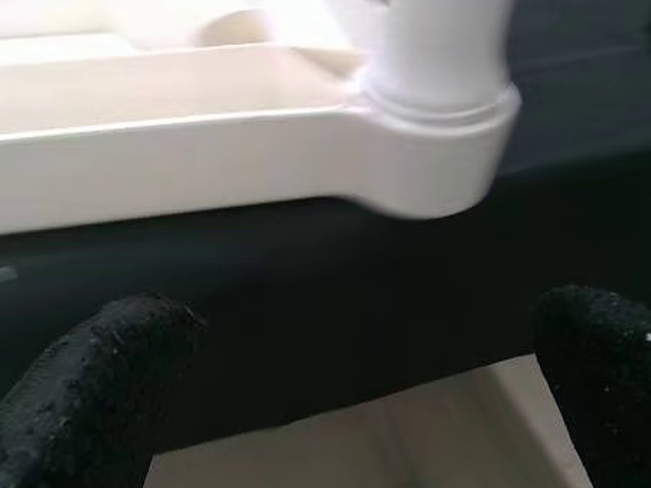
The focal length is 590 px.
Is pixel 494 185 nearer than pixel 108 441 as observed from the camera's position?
No

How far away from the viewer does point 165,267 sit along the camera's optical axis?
213 mm

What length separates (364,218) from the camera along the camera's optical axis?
0.23 meters

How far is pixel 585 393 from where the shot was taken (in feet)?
0.28

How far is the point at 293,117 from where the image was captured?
0.670 feet

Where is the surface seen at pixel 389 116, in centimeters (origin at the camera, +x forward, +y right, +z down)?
(21.0, 2.2, -4.5)

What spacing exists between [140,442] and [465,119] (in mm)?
167

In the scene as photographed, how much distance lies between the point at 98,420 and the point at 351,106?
16.5 centimetres

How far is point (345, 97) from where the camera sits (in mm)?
218

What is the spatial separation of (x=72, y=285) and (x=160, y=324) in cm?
13.5

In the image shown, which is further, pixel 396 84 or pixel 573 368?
pixel 396 84

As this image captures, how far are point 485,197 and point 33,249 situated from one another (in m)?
0.17

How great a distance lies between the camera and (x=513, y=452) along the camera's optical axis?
0.83 meters

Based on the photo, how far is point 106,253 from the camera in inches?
8.31

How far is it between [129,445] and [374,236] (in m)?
0.17

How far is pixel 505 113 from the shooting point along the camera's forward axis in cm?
21.7

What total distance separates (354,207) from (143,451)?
163 millimetres

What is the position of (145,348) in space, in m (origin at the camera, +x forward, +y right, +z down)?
(0.082, -0.025, 0.015)

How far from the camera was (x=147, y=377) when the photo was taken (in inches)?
3.19

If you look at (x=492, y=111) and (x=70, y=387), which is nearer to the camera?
(x=70, y=387)

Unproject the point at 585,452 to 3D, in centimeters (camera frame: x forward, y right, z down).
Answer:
(8.4, 3.7, 3.0)
